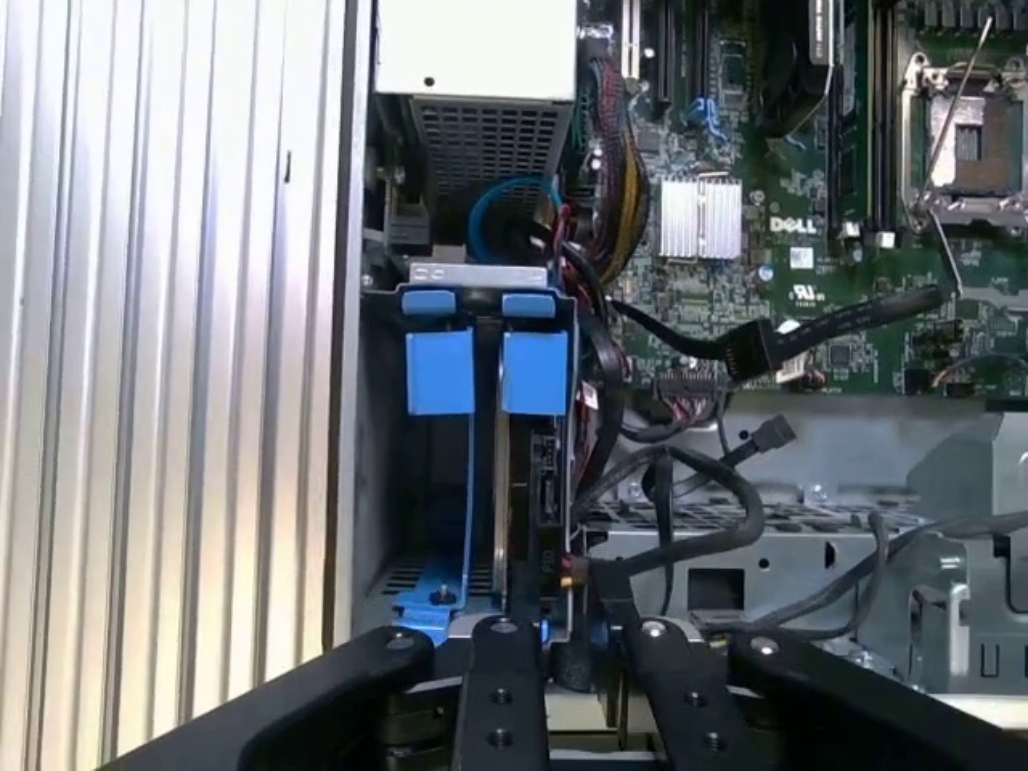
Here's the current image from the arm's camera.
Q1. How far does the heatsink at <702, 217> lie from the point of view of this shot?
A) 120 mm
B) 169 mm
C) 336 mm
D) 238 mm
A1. C

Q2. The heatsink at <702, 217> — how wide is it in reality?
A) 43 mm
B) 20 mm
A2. A

